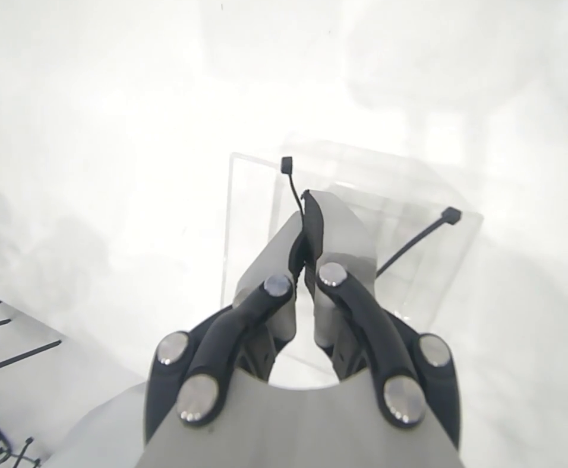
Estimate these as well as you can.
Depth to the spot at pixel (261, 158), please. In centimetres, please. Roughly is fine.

Roughly 14 cm.

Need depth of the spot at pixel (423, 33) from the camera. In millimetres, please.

90 mm, roughly.

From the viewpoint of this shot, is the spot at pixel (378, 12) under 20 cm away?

yes

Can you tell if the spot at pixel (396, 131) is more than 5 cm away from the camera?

yes

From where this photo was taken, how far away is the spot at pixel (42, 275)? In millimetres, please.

The depth is 290 mm.

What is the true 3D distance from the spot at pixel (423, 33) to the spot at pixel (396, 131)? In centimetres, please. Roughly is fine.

Straight line: 4 cm.

